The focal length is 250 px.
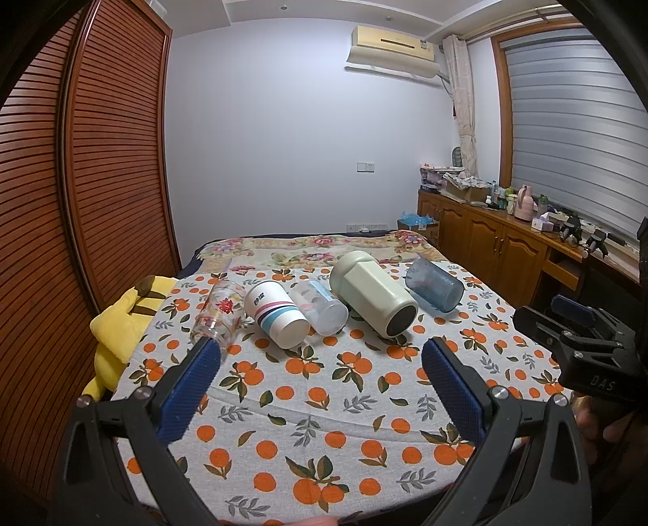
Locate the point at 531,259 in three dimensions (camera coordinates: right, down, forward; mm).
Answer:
(1239, -53, 1084)

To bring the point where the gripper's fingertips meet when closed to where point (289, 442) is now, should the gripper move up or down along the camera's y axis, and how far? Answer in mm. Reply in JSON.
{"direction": "down", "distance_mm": 136}

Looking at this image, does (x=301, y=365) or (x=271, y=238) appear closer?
(x=301, y=365)

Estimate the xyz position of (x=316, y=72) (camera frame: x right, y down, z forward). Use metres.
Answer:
(-0.059, -1.784, 1.740)

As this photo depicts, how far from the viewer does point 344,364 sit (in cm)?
30.3

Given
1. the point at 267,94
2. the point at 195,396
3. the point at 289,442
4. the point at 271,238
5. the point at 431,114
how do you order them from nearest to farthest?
the point at 195,396 → the point at 289,442 → the point at 271,238 → the point at 267,94 → the point at 431,114

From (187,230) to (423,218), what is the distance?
2.247 meters

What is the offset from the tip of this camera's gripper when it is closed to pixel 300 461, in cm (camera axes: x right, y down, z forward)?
(-2.0, 14.5, 5.0)

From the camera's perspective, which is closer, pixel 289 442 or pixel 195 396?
pixel 195 396

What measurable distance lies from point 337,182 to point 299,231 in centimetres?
59.8

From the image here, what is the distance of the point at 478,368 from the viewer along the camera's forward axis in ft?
0.905

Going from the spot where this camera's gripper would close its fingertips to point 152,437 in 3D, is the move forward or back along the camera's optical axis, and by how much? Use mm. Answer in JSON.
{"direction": "back", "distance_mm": 86}

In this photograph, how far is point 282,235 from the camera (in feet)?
5.351

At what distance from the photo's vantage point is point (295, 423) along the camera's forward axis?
0.221 metres

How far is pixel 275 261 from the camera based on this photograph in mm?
1255

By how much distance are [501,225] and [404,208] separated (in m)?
1.216

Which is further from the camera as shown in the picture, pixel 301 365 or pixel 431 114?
pixel 431 114

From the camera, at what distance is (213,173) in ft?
6.563

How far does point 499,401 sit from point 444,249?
2.214m

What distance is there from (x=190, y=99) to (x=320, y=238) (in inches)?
70.83

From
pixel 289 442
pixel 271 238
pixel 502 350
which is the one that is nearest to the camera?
pixel 289 442

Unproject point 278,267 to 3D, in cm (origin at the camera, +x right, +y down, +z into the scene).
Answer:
(-21.3, -0.6, 119.0)

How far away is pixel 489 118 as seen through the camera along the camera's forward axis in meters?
1.563

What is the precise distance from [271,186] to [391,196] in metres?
1.175

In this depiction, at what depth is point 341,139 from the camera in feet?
6.765

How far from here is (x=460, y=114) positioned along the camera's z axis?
1.746 metres

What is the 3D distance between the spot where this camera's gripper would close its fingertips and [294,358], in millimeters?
203
